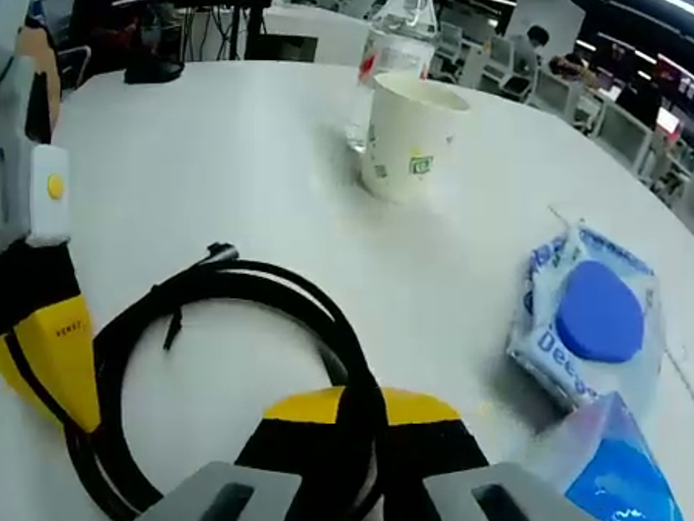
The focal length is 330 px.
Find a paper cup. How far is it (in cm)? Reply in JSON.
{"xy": [416, 113], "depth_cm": 19.8}
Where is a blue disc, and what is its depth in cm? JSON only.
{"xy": [598, 316], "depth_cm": 18.0}
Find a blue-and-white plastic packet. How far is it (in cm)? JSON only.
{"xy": [575, 377], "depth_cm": 13.1}
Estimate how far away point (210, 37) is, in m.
1.31
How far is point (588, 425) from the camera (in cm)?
9.0
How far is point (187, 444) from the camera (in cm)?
10.0
